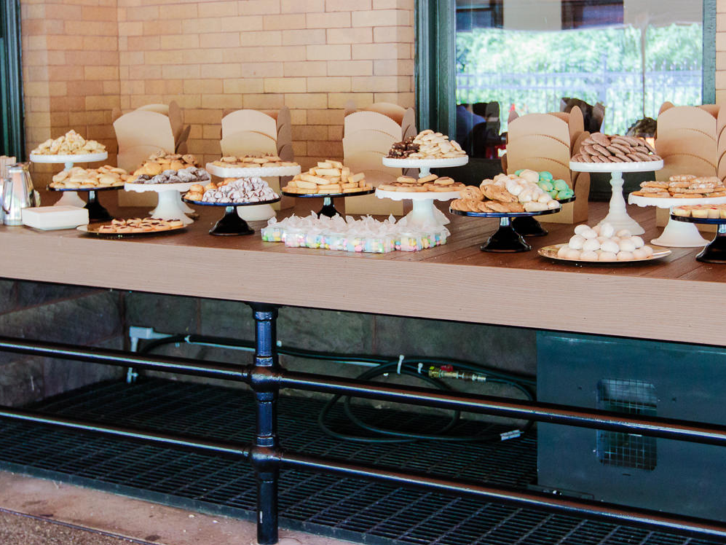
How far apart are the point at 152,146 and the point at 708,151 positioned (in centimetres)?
259

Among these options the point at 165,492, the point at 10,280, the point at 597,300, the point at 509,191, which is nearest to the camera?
the point at 597,300

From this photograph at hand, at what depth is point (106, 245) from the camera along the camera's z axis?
437 cm

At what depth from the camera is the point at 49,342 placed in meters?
4.81

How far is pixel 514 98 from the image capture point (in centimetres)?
574

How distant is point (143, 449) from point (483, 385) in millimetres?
1567

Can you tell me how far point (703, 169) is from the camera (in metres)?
4.58

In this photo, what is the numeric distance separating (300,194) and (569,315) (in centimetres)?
137

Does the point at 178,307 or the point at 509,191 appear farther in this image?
the point at 178,307

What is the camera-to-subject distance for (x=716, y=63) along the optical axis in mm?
4976

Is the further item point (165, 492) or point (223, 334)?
point (223, 334)

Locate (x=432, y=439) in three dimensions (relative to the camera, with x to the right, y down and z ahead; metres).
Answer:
(0.31, 0.75, 5.37)

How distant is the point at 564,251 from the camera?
361 centimetres

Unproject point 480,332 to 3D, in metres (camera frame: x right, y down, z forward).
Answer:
(0.54, 0.27, 5.46)

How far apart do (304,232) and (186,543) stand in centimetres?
122

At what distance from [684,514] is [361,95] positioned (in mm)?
2644

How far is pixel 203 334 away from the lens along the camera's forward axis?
20.7 feet

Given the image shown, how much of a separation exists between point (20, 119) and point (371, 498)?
290cm

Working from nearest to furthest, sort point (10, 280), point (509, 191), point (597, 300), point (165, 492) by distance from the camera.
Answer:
point (597, 300), point (509, 191), point (165, 492), point (10, 280)

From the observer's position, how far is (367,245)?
3.96 m

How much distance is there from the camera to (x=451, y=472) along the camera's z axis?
488 cm

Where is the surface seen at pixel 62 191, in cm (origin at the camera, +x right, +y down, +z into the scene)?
(-134, -36, 540)
